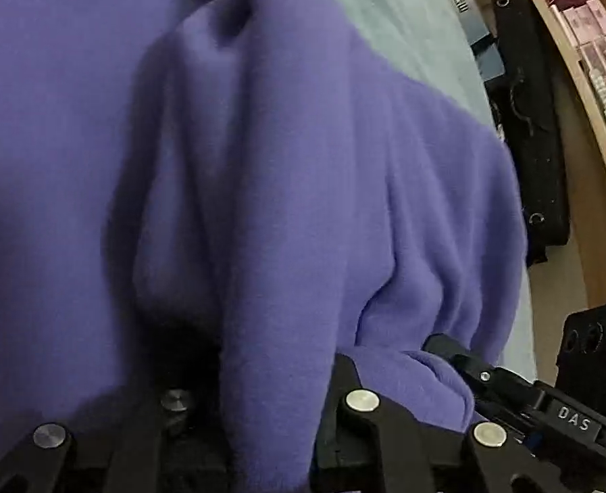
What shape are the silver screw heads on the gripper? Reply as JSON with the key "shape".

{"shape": "round"}

Looking at this photo, would you say the spot at pixel column 414, row 474 is nearer to the camera than the spot at pixel column 87, row 95? Reply YES or NO.

YES

Let me check the distance from the spot at pixel column 36, row 367 to the black case at column 533, row 137.

around 1.155 m

I want to know how far the black case at column 533, row 137 is from the camera.

around 0.960 m

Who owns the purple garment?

The photo can't show who owns it.

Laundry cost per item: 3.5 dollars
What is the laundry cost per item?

3.5 dollars

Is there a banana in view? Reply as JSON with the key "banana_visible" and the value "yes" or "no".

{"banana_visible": "no"}

